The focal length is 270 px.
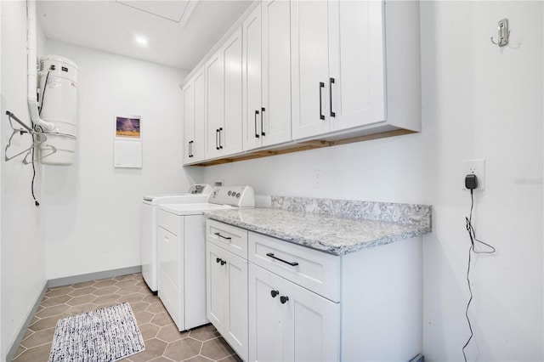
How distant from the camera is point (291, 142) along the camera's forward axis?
65.0 inches

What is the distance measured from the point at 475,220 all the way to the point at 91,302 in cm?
290

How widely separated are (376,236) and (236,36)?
1898mm

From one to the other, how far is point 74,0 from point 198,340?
277cm

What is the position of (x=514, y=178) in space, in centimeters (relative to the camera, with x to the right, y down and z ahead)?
(94, -1, 104)

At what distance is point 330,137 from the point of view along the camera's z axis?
1494mm

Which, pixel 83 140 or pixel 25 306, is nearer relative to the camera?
pixel 25 306

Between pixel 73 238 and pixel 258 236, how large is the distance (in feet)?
8.37

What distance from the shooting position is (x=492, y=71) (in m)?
1.10

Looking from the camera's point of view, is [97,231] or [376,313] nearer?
[376,313]

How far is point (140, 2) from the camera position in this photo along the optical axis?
217cm

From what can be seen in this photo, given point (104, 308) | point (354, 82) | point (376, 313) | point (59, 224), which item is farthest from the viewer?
point (59, 224)

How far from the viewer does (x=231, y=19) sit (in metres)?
2.40

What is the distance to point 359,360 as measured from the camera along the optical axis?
3.16 ft

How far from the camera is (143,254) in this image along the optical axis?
2.83 meters

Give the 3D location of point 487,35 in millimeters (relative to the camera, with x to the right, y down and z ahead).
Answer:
(892, -603, 1114)

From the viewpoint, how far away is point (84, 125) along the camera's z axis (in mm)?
2914

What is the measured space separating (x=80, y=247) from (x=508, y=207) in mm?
3540

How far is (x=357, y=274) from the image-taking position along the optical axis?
0.96 meters

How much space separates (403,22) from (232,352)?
2.03 m

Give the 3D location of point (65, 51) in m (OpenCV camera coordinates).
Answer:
(-2.15, -1.35, 2.81)

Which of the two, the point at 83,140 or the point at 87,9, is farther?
the point at 83,140

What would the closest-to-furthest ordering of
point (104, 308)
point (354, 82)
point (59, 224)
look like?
point (354, 82)
point (104, 308)
point (59, 224)
